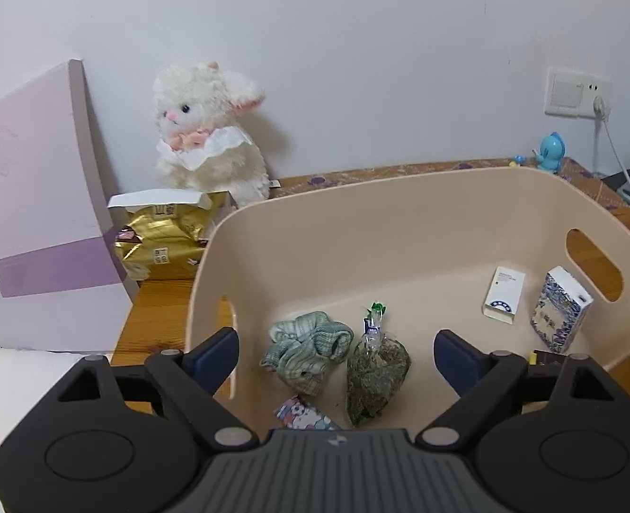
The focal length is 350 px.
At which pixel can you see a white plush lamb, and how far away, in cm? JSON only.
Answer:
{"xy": [208, 139], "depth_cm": 41.7}

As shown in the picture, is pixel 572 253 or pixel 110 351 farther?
pixel 110 351

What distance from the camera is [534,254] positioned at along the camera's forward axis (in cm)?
30.7

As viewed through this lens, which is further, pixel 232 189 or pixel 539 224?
pixel 232 189

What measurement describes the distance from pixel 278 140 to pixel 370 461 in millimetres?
551

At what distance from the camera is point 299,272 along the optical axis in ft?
1.042

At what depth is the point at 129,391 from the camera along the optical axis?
0.087 meters

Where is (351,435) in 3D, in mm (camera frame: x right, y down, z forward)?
(7, 34, 62)

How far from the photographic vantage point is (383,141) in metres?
0.561

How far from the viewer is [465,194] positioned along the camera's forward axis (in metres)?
0.293

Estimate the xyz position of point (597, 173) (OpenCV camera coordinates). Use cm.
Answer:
(62.4, -18.4, 58.6)

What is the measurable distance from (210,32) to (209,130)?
169 millimetres

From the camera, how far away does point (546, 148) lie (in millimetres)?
490

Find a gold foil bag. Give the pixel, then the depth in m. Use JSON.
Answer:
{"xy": [166, 237], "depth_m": 0.390}

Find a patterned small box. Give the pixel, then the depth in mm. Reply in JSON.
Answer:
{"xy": [303, 416], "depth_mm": 236}

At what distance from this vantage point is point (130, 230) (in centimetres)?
39.7

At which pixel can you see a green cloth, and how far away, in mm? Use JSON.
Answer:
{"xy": [306, 357], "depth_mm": 247}

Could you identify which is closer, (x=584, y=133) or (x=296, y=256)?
(x=296, y=256)

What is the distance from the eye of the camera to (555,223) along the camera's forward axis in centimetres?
27.3

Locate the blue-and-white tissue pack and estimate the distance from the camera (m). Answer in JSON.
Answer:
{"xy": [560, 309], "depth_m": 0.238}

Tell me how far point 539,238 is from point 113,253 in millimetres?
623

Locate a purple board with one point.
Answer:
[20, 204]

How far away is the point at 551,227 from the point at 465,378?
24.8cm
